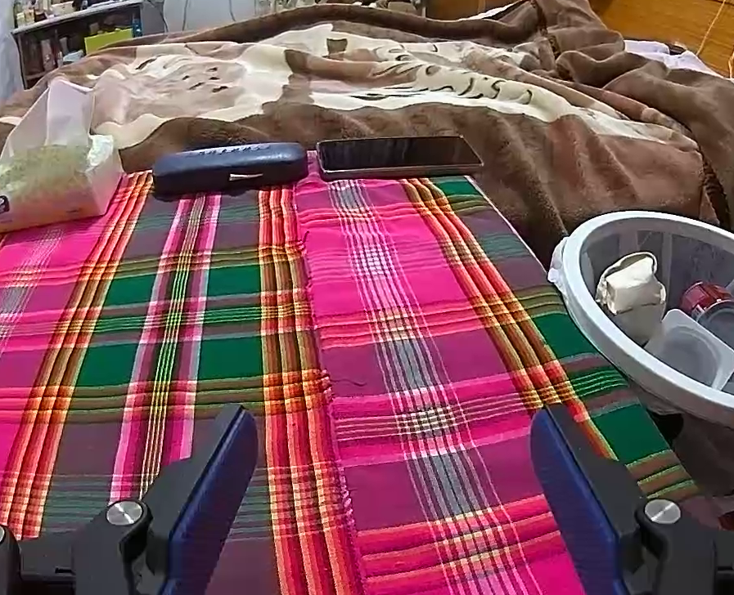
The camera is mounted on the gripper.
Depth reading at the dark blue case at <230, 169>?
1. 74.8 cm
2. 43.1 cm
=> 2
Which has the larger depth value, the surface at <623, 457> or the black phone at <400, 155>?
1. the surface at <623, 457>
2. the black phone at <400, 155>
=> 2
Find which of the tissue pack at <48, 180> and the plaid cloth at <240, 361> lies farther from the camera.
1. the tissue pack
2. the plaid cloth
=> 1
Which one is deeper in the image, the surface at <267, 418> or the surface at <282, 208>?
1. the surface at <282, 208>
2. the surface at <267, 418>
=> 1
